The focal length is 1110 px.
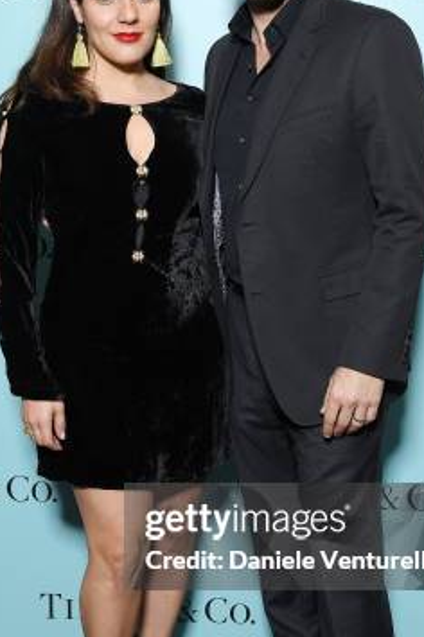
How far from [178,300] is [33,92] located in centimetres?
46

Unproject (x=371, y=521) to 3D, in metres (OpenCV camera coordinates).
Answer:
(0.28, 0.36, 1.97)

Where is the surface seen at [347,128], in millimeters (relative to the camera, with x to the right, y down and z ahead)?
(223, -312, 1838)

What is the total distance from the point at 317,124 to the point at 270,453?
2.11ft

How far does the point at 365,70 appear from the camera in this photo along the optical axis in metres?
1.81

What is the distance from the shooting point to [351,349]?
1841 mm

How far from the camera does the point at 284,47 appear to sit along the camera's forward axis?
6.30 feet

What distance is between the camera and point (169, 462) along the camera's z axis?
2.09 meters

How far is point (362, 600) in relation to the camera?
6.28ft

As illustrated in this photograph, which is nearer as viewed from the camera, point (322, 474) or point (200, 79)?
point (322, 474)

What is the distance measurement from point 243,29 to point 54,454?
33.9 inches

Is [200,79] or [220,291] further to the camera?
[200,79]

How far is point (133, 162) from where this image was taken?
201cm

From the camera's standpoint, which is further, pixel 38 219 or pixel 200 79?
pixel 200 79

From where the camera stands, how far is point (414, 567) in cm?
268

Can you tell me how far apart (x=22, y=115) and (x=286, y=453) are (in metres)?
0.80

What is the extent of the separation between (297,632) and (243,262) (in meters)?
0.81

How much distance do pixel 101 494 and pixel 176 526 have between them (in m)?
0.20

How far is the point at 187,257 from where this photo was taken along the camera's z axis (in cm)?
207

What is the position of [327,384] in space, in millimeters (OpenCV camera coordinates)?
(200, 115, 1919)

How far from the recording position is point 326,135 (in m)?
1.84
